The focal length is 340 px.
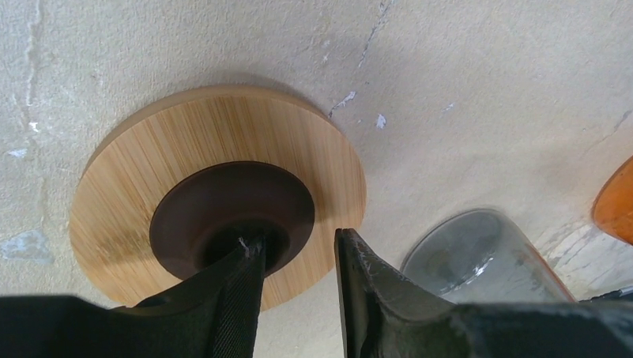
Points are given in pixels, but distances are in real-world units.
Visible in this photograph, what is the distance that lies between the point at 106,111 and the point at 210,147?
36 mm

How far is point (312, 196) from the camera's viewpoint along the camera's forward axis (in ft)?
0.490

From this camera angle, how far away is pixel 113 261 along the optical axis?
0.440 ft

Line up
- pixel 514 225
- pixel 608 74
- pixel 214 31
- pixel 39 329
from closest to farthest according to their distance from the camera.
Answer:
pixel 39 329 → pixel 214 31 → pixel 608 74 → pixel 514 225

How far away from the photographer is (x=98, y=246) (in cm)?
12.9

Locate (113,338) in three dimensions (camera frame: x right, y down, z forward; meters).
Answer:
(-0.026, 0.021, 0.044)

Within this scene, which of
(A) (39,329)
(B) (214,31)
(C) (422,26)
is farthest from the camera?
(C) (422,26)

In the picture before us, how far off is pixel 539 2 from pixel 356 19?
91mm

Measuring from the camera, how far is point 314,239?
0.164 m

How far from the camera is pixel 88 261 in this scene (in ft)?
0.429

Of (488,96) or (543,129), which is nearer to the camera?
(488,96)

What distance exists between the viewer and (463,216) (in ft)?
0.700

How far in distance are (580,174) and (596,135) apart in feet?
0.107

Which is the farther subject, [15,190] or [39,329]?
[15,190]

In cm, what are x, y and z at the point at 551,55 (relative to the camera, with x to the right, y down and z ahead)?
(12.0, -6.3, 16.8)

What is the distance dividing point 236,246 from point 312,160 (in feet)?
0.149

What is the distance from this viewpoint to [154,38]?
0.355 feet

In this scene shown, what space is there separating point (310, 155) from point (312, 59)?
1.45 inches

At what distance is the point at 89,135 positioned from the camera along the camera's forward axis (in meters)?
0.117

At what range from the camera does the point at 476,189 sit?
0.206m

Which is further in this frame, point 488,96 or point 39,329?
point 488,96

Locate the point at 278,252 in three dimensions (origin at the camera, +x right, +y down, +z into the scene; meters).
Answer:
(-0.016, 0.032, 0.147)

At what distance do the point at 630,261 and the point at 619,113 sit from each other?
0.268m
